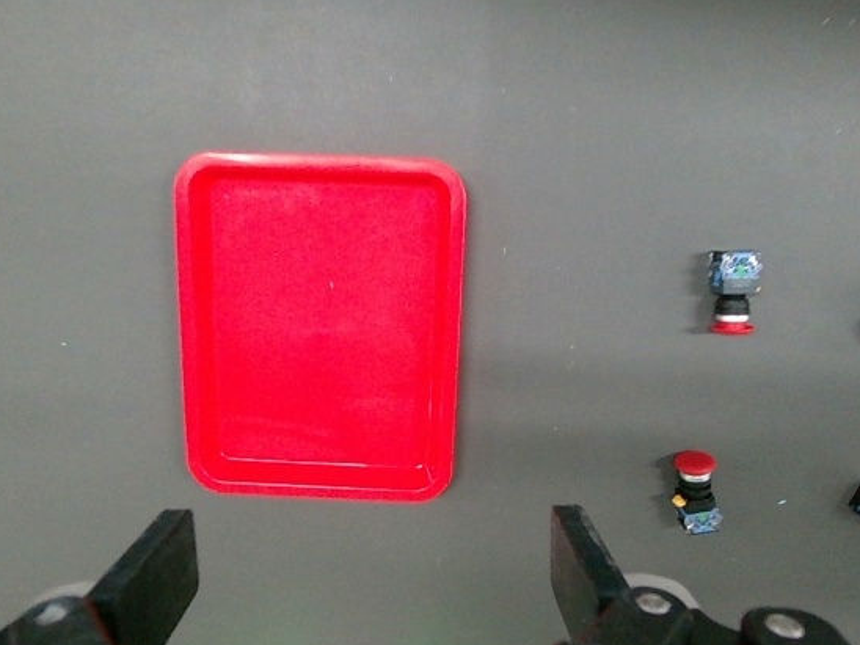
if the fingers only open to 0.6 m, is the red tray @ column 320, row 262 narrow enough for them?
yes
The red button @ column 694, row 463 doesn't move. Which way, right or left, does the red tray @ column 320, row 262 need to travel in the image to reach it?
right
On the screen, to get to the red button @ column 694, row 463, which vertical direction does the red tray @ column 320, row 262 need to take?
down
